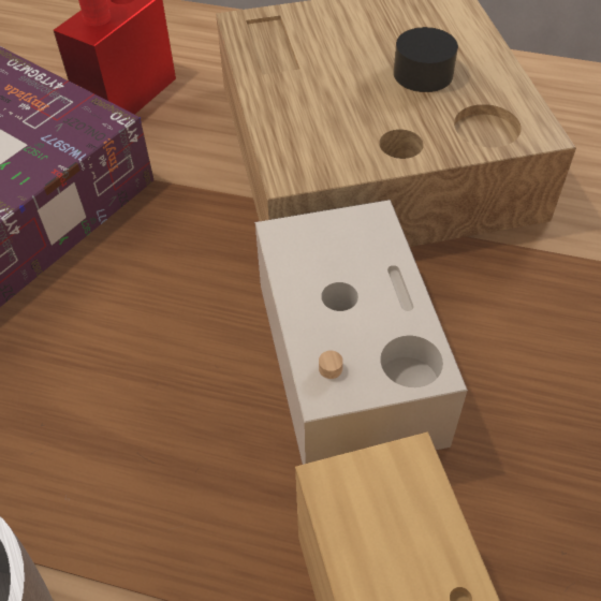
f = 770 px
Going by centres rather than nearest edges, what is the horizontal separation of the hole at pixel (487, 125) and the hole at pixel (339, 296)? roughly 15.0 cm
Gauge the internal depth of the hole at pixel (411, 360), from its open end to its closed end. roughly 1.8 cm
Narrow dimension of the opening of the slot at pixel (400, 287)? roughly 0.6 cm
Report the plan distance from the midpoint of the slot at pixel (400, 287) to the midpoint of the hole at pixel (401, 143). roughly 10.1 cm
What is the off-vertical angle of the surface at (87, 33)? roughly 90 deg
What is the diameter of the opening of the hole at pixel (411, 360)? roughly 2.9 cm
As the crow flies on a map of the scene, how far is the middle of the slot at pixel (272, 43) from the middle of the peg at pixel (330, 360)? roughly 24.8 cm
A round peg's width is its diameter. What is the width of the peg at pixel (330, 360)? roughly 1.1 cm
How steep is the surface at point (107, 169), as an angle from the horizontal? roughly 90 deg
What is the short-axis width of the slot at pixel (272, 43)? roughly 2.4 cm
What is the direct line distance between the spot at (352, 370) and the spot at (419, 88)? roughly 20.1 cm
